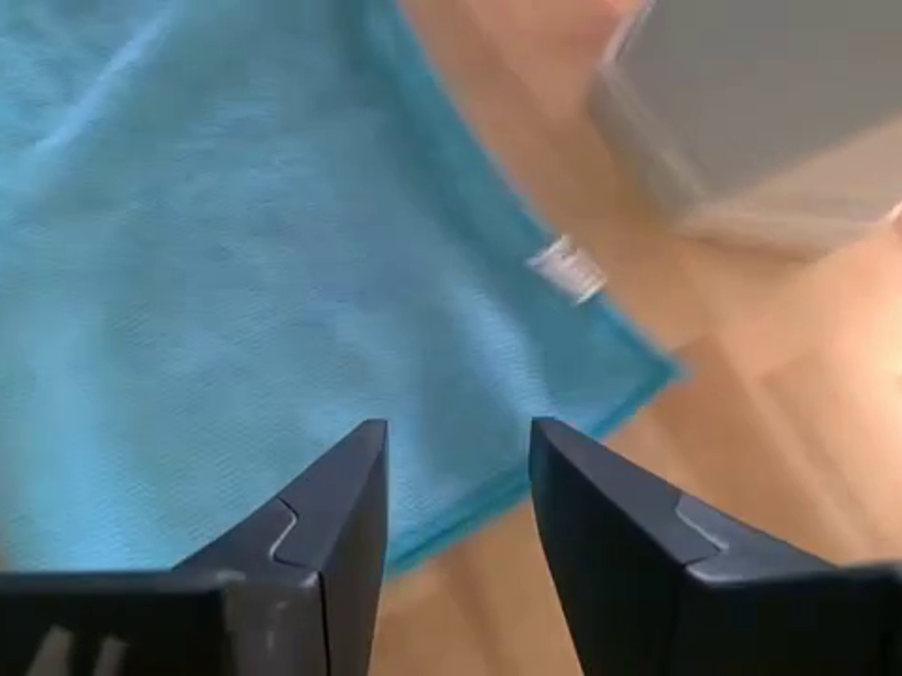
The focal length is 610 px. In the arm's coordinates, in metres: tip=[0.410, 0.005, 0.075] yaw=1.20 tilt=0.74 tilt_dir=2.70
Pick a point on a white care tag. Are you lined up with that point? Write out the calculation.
White care tag: at (560, 261)
Where the gripper would land if lowered straight down: (426, 503)
Error right in the image ≈ 0.049 m
Error up in the image ≈ 0.084 m
Image right, in the arm's axes = (cos(yaw), sin(yaw)) = (cos(1.20), sin(1.20)) = (0.362, 0.932)
Image up, in the arm's axes = (-sin(yaw), cos(yaw)) = (-0.932, 0.362)
Move = error right · image right + error up · image up = 0.049 · (0.362, 0.932) + 0.084 · (-0.932, 0.362) = (-0.061, 0.076) m
Goal = tip + move = (0.410, 0.005) + (-0.061, 0.076) = (0.349, 0.081) m
Distance to move = √((-0.061)² + 0.076²) = 0.097 m
Lined up (within 0.02 m)? 0.097 ≥ 0.02, so no
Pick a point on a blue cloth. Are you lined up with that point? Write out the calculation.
Blue cloth: at (218, 231)
Where the gripper would land if lowered straight down: (426, 503)
Error right in the image ≈ -0.071 m
Error up in the image ≈ 0.089 m
Image right, in the arm's axes = (cos(yaw), sin(yaw)) = (cos(1.20), sin(1.20)) = (0.362, 0.932)
Image up, in the arm's axes = (-sin(yaw), cos(yaw)) = (-0.932, 0.362)
Move = error right · image right + error up · image up = -0.071 · (0.362, 0.932) + 0.089 · (-0.932, 0.362) = (-0.109, -0.034) m
Goal = tip + move = (0.410, 0.005) + (-0.109, -0.034) = (0.301, -0.029) m
Distance to move = √((-0.109)² + (-0.034)²) = 0.114 m
Lined up (within 0.02 m)? 0.114 ≥ 0.02, so no
